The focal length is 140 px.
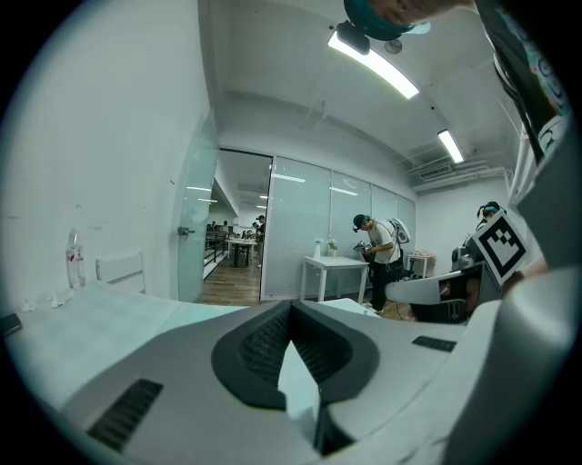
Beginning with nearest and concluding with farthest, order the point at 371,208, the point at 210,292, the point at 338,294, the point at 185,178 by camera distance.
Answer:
1. the point at 185,178
2. the point at 210,292
3. the point at 338,294
4. the point at 371,208

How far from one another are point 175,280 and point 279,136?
98.47 inches

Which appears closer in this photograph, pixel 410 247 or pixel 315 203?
pixel 315 203

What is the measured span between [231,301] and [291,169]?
229.1 centimetres

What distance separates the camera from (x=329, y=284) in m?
2.264

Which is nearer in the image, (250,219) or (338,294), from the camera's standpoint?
(338,294)

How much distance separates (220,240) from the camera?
11.909 feet

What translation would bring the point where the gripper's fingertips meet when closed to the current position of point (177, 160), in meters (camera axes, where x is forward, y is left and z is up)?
(0.782, 0.965, 0.664)

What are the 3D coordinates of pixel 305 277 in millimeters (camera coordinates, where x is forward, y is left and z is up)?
(2016, -221, -693)

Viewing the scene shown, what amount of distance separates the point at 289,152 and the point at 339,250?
194.4 cm

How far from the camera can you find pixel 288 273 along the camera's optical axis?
210.7 cm

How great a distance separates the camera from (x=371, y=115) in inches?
75.05

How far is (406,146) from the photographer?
7.895 ft

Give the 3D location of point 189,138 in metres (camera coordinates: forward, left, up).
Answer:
(0.971, 0.952, 0.885)

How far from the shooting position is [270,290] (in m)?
2.025

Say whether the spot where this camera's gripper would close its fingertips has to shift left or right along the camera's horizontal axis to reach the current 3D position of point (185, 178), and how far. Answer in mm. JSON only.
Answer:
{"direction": "left", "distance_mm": 973}

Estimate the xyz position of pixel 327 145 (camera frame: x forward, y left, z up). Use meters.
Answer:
(2.394, -0.733, 1.703)

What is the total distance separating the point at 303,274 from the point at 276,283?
435 millimetres

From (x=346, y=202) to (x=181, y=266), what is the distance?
265.7 cm

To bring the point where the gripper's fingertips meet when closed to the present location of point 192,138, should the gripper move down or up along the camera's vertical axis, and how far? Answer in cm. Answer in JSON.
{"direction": "up", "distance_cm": 97.4}

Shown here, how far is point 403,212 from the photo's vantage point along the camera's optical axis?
3.116 meters

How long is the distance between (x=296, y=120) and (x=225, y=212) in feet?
9.048

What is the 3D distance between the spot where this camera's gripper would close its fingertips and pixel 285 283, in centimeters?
212.8

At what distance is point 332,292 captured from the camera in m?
2.284

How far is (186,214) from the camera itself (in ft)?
3.662

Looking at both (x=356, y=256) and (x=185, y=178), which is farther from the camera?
(x=356, y=256)

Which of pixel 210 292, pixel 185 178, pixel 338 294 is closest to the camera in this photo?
pixel 185 178
